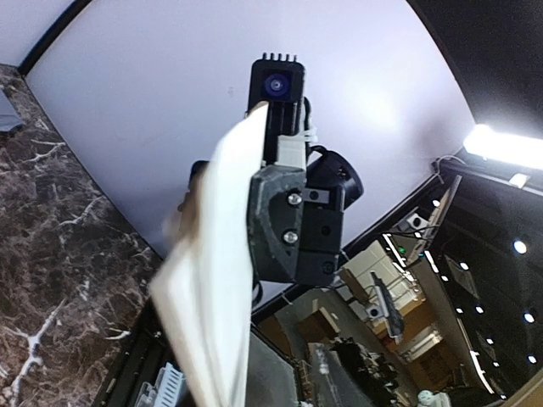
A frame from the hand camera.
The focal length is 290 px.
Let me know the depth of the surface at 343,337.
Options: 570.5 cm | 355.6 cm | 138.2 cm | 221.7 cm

355.6 cm

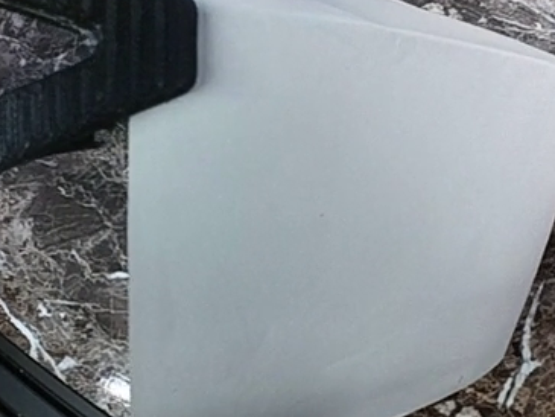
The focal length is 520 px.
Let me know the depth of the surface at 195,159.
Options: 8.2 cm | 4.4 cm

8.2 cm

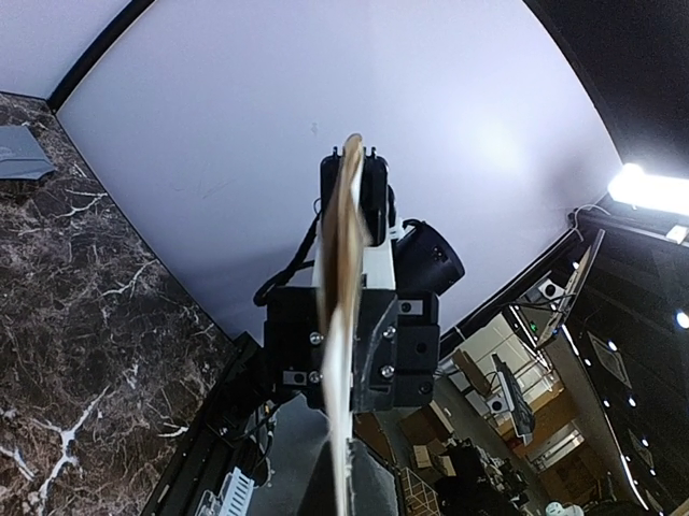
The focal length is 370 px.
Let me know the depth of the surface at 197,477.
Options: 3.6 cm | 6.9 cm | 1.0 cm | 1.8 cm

6.9 cm

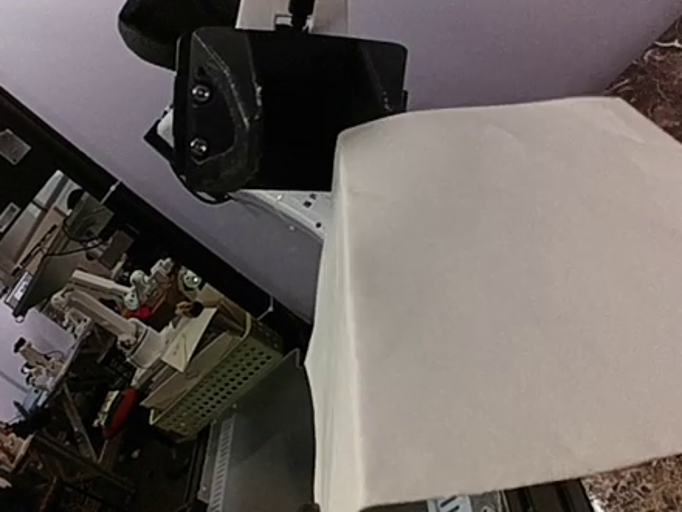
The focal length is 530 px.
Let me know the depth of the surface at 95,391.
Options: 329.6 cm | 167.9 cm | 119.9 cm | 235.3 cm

329.6 cm

